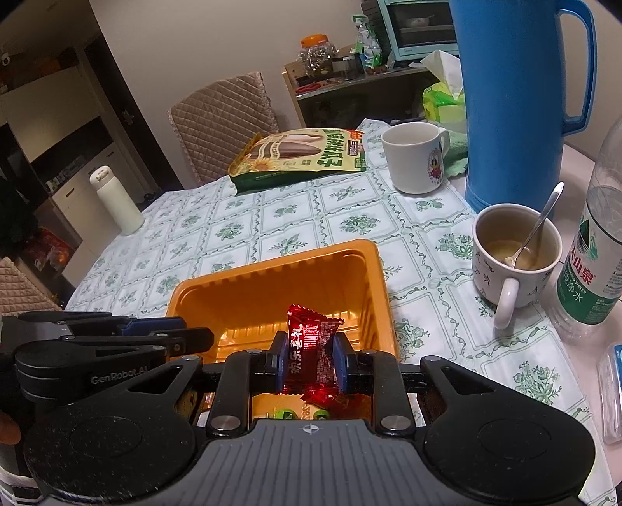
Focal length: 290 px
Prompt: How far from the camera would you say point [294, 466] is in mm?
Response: 44 mm

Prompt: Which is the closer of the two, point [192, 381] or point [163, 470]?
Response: point [163, 470]

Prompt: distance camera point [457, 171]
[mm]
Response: 379 mm

